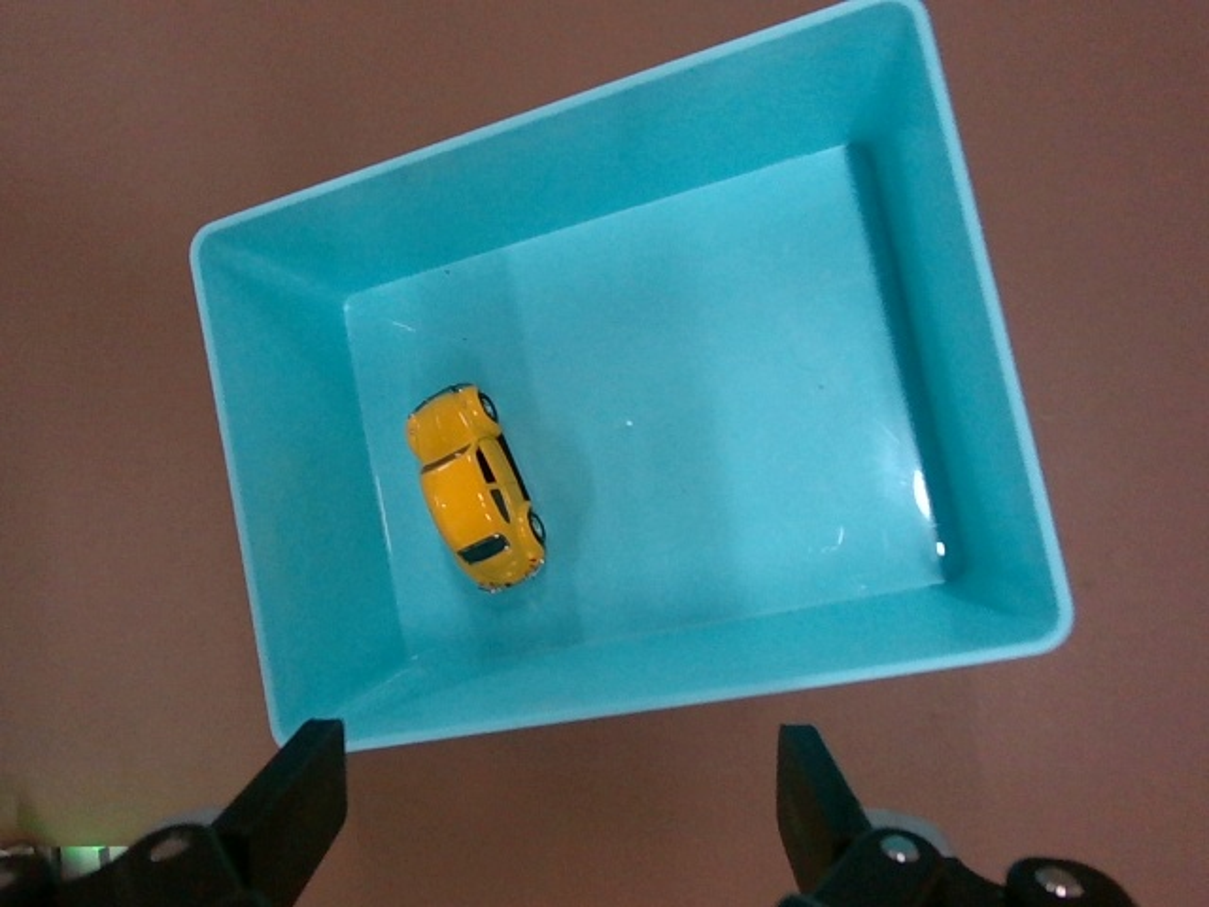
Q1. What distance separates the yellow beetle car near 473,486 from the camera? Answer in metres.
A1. About 0.36 metres

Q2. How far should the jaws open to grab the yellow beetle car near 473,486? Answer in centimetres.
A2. About 5 centimetres

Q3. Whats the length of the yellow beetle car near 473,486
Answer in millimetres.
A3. About 106 millimetres

